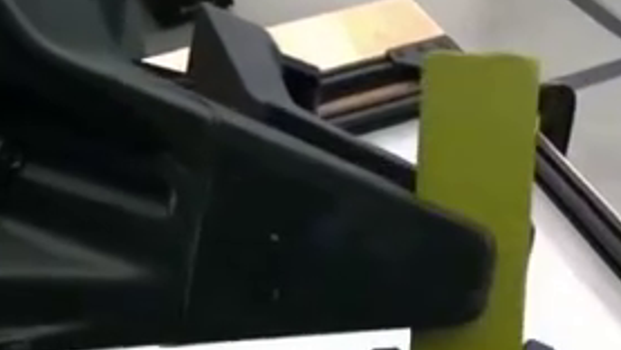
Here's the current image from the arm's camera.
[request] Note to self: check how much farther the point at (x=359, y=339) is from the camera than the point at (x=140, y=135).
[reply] 363 mm
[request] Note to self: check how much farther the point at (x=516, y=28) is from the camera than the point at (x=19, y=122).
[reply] 2508 mm
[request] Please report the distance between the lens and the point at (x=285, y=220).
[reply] 85 mm
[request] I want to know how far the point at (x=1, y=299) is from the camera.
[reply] 90 mm
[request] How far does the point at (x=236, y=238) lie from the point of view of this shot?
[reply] 85 mm
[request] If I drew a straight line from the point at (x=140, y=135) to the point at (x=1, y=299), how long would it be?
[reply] 26 mm
